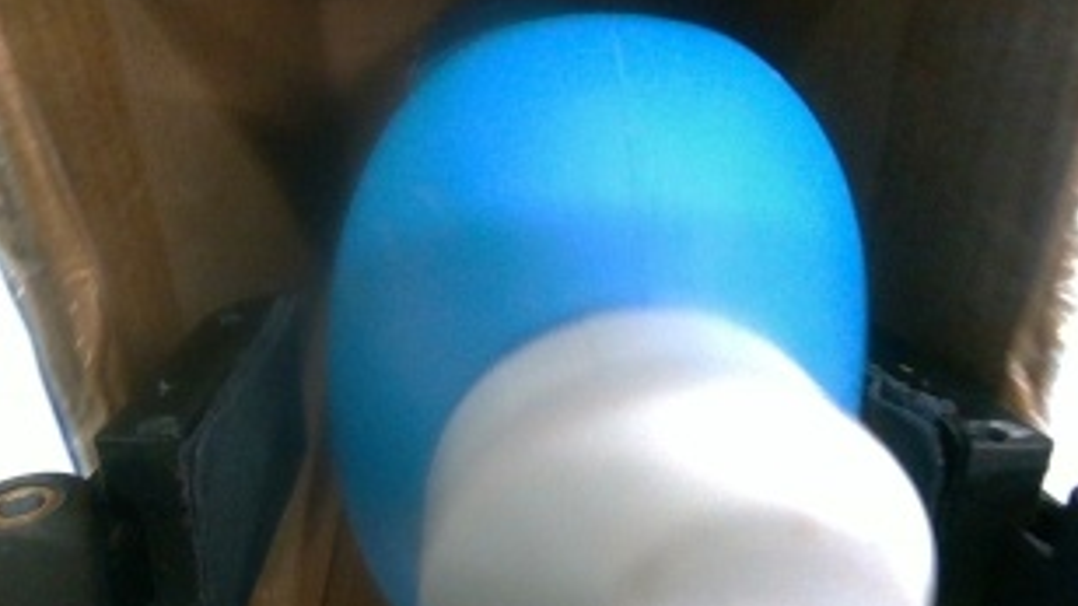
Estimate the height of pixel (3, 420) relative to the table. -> 0.0 cm
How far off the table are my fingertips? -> 13.5 cm
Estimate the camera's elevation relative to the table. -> 23.5 cm
